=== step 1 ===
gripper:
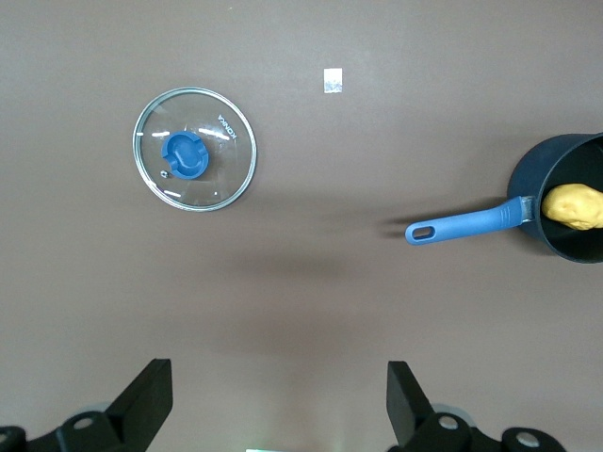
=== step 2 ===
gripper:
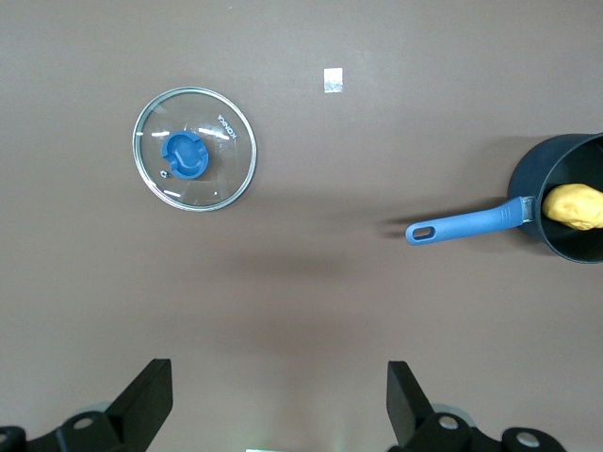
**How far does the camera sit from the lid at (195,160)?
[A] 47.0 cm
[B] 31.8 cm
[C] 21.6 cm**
[A] 47.0 cm

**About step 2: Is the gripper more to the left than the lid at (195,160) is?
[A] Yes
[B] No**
[B] No

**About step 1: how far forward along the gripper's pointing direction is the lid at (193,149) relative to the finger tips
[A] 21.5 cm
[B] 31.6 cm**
[B] 31.6 cm

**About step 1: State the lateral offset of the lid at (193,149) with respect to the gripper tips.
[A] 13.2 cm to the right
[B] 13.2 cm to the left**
[B] 13.2 cm to the left

